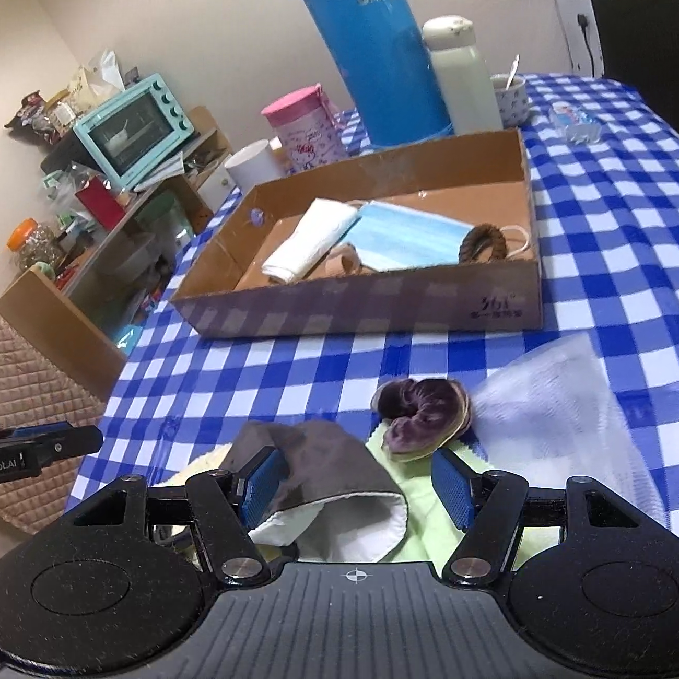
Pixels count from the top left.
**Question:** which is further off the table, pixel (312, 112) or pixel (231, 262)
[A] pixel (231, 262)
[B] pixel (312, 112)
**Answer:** B

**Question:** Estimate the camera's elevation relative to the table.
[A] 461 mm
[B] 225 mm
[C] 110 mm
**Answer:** B

